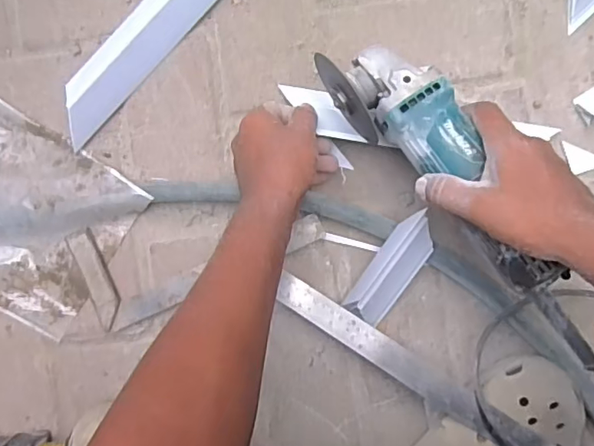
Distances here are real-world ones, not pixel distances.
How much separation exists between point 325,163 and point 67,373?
0.361 metres

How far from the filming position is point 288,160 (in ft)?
1.416

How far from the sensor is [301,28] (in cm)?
53.1

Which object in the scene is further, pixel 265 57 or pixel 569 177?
pixel 265 57

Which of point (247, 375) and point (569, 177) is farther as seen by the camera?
point (569, 177)

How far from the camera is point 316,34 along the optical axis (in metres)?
0.532

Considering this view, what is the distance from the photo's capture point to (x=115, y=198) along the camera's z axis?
1.734ft

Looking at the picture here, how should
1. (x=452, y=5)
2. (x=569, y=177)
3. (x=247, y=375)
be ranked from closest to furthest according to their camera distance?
1. (x=247, y=375)
2. (x=569, y=177)
3. (x=452, y=5)

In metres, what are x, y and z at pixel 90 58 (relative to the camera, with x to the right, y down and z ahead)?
(-0.221, -0.176, 0.532)

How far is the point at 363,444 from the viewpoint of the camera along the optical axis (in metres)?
0.575

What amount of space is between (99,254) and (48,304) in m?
0.081

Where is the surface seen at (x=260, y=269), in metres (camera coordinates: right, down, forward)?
(-0.027, 0.031, 0.373)

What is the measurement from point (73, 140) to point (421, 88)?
0.356 meters

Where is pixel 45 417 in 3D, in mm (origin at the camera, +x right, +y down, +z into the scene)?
(-274, 208, 580)

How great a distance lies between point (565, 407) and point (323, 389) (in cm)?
22.9

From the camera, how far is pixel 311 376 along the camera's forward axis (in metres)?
0.587

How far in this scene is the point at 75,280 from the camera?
557 millimetres

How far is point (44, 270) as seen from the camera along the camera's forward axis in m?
0.560

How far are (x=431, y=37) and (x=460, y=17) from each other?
0.035 metres

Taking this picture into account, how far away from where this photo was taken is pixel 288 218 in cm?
41.2

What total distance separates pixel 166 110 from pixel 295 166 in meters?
0.188

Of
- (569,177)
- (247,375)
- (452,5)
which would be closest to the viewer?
(247,375)

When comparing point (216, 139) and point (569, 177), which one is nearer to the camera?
point (569, 177)
